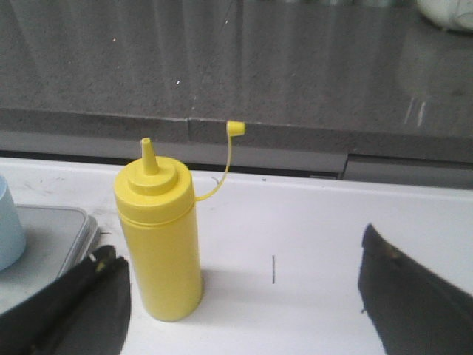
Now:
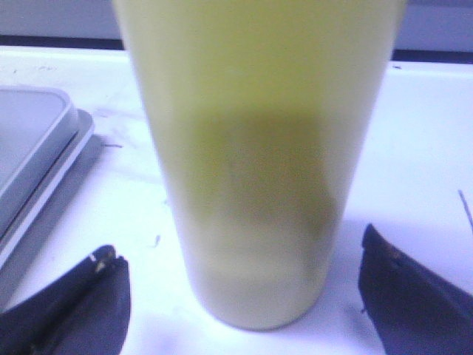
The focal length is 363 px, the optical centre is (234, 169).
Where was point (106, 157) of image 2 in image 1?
[102, 240]
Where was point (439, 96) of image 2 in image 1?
[281, 199]
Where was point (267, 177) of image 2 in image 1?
[166, 267]
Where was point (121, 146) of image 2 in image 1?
[110, 233]
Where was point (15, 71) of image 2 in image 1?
[41, 181]
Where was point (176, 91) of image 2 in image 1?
[139, 249]
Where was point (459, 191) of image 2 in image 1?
[272, 255]
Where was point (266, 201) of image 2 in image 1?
[167, 273]
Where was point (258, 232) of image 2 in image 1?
[166, 283]
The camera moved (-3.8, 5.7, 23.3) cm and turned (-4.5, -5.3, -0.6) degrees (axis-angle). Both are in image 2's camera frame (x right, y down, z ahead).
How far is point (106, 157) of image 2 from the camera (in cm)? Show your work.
Same point in image 1: (102, 240)
Lens distortion: small
Without the rotation = (102, 240) rotated by (4.5, 5.3, 0.6) degrees = (140, 208)
Parallax in y = 208 − 157 = 51 px
Pixels from centre = 208 − 169 = 39 px
Depth = (focal length × move down − pixels from centre × move ahead) / parallax = (363 × 5.7 − 39 × 23.3) / 51 = (2069.1 − 908.7) / 51 = 1160.4 / 51 = 22.8 cm
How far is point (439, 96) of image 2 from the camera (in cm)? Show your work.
Same point in image 1: (281, 199)
Lens distortion: small
Without the rotation = (281, 199) rotated by (4.5, 5.3, 0.6) degrees = (315, 171)
Parallax in x = 315 − 439 = -124 px
Pixels from centre = 315 − 234 = 81 px
Depth = (focal length × move right − pixels from centre × move ahead) / parallax = (363 × (-3.8) − 81 × 23.3) / (-124) = (-1379.4 − 1887.3) / (-124) = -3266.7 / (-124) = 26.3 cm
